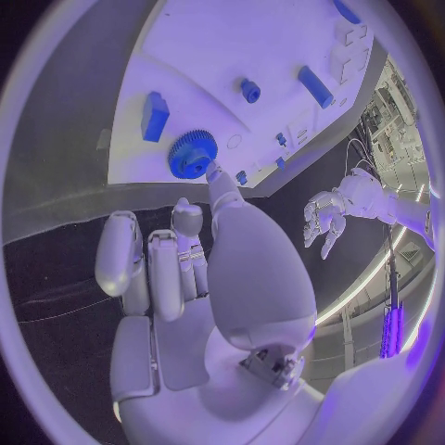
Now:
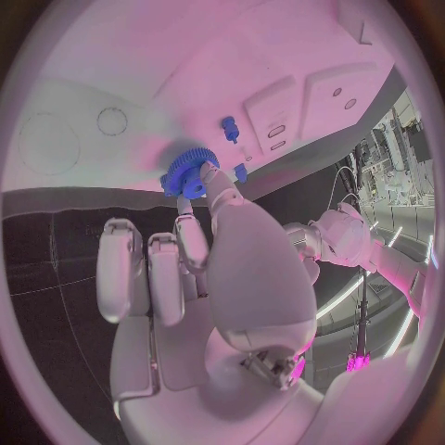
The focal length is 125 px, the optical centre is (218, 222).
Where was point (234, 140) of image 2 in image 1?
[284, 145]
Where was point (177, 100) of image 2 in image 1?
[263, 130]
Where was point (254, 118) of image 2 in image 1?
[292, 131]
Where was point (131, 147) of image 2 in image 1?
[234, 154]
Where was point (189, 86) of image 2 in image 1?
[269, 123]
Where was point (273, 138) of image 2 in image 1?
[300, 137]
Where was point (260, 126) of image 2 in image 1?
[294, 133]
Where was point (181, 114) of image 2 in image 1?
[262, 135]
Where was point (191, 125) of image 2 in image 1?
[263, 140]
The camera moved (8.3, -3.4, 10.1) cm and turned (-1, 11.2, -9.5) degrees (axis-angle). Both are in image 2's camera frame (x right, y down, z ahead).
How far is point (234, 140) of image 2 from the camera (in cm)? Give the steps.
Match in image 1: (284, 145)
Lens distortion: too large to triangulate
Depth by eye: about 11.0 cm
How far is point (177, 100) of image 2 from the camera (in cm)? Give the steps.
Match in image 1: (263, 130)
Lens distortion: too large to triangulate
Depth by eye: about 7.1 cm
